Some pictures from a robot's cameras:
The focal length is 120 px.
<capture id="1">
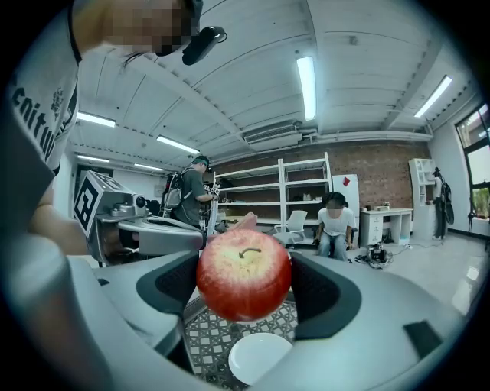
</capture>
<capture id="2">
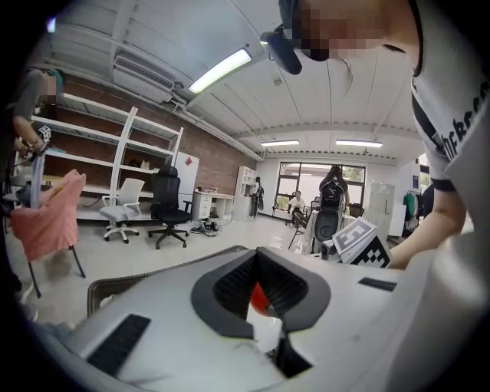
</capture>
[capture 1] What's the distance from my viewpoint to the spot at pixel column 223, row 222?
8 feet
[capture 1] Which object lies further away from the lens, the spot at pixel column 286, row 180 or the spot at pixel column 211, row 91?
The spot at pixel column 286, row 180
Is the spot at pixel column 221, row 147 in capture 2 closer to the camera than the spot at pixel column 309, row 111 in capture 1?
No
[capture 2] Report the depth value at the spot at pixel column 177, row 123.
7 feet
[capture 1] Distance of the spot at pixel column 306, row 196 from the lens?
7 feet
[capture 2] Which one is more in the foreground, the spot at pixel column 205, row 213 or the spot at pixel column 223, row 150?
The spot at pixel column 205, row 213
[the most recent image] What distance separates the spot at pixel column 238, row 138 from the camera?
11 feet
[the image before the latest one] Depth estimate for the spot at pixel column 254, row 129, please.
8 feet
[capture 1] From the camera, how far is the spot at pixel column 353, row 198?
5 feet
